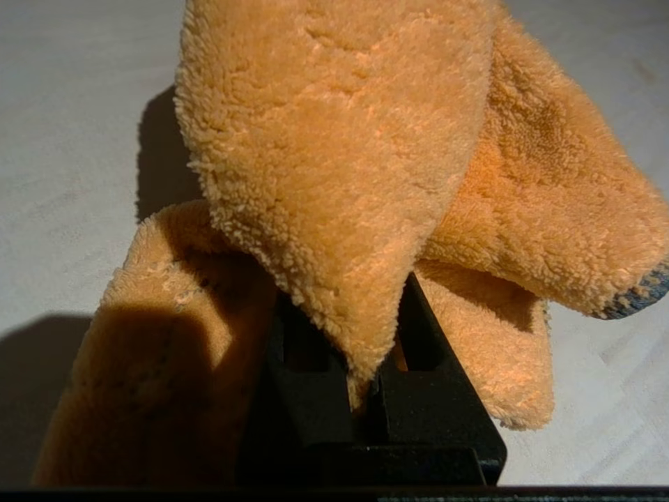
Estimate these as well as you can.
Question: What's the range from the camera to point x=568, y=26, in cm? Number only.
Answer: 20.4

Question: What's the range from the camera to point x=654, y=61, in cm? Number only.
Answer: 21.7

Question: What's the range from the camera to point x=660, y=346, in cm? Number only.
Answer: 15.7

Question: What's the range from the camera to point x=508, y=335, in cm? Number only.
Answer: 12.8

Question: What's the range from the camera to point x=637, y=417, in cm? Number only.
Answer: 14.3

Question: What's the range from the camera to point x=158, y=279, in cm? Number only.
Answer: 10.3

